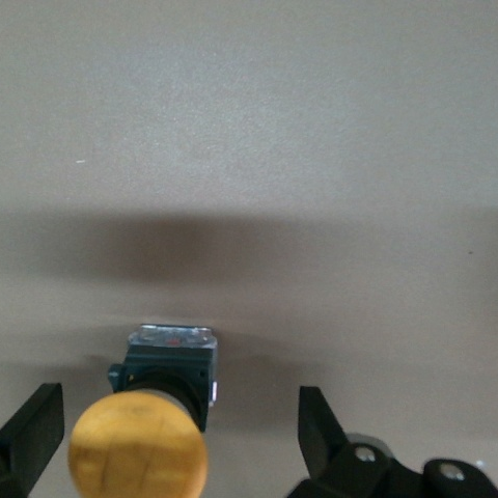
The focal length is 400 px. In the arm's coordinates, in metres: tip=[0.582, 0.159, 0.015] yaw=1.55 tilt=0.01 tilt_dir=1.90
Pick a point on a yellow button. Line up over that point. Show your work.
Yellow button: pixel (138, 446)
Where the gripper would land: (184, 396)
Gap right in the image ≈ -0.009 m
Gap up in the image ≈ 0.014 m (measured in the arm's xy plane; from this camera angle, the point appears below the landing spot)
Image right, in the arm's axes = (cos(yaw), sin(yaw)) = (cos(1.55), sin(1.55)) = (0.021, 1.000)
Image up, in the arm's axes = (-sin(yaw), cos(yaw)) = (-1.000, 0.021)
Move = gap right × image right + gap up × image up = -0.009 × (0.021, 1.000) + 0.014 × (-1.000, 0.021) = (-0.014, -0.009) m
Target = tip + move = (0.582, 0.159) + (-0.014, -0.009) = (0.568, 0.150) m
Length of the move = √((-0.014)² + (-0.009)²) = 0.017 m
Lined up already (within 0.02 m)? 0.017 < 0.02, so yes
